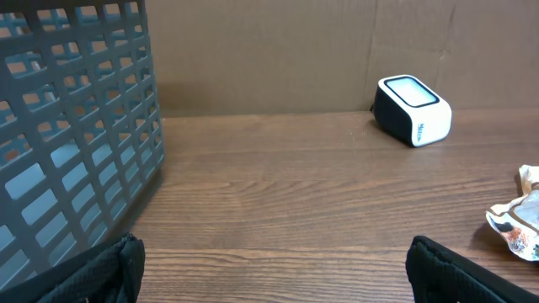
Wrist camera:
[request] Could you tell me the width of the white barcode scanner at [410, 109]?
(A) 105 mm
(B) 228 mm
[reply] (A)
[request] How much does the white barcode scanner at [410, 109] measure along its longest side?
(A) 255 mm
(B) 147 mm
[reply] (B)
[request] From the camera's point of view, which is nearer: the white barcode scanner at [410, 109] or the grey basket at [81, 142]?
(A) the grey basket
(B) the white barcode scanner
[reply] (A)
